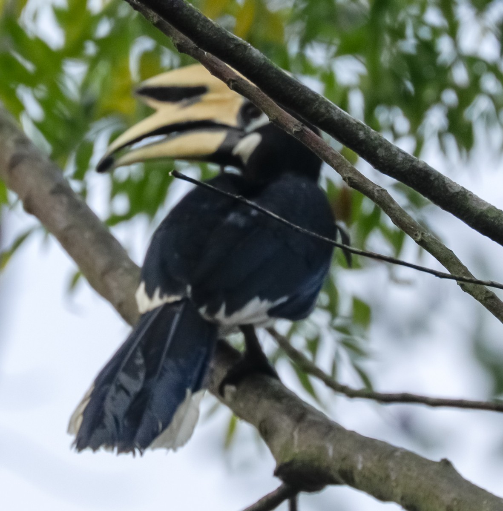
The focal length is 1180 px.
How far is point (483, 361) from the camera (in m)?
2.077
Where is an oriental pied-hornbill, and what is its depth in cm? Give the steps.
Position in the image: (206, 260)
Edge pixels: (142, 450), (255, 107)
Size in pixels = sqrt((255 - 142)^2 + (450 - 107)^2) = 361 px
True size ≈ 46.0 cm
Depth = focal length * true size / size in pixels = 1180 * 46.0 / 361 = 150.4 cm
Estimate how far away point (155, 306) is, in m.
1.425
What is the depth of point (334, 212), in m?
1.676
